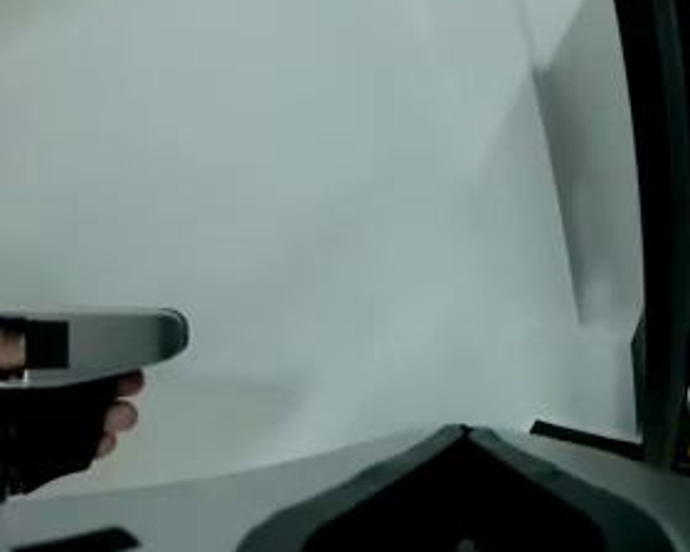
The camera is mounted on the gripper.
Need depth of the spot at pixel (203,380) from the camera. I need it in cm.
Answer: 38.6
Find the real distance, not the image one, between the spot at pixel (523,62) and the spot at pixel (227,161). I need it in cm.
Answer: 39.8
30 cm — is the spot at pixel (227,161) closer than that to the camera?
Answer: No
